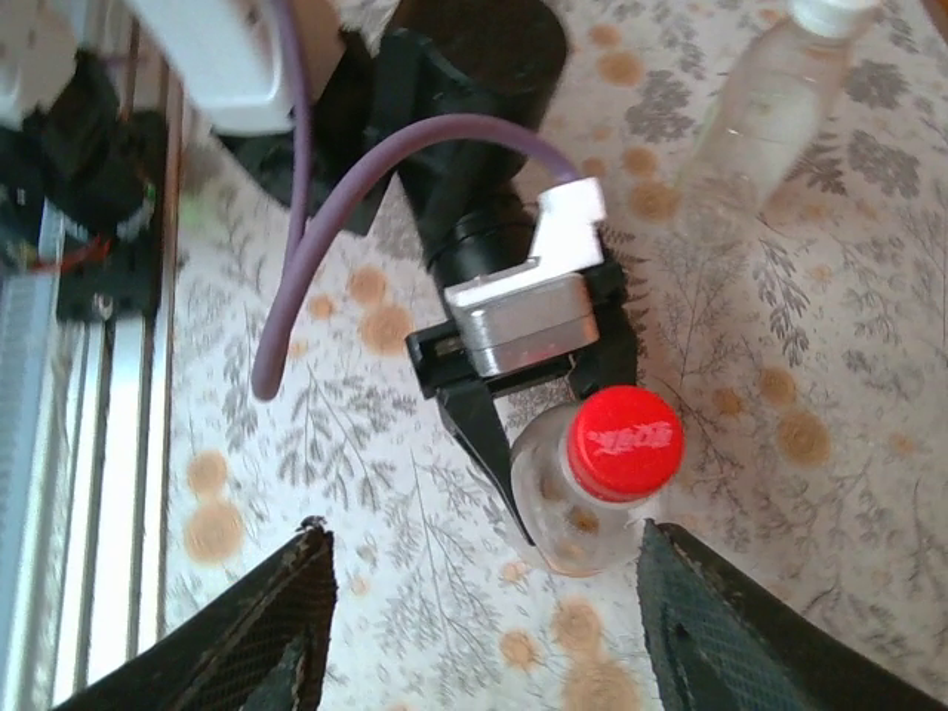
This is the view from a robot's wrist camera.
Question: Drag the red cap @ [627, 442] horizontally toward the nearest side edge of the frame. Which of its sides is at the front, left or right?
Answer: right

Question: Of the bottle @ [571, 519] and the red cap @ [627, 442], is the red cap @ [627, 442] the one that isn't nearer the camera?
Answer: no

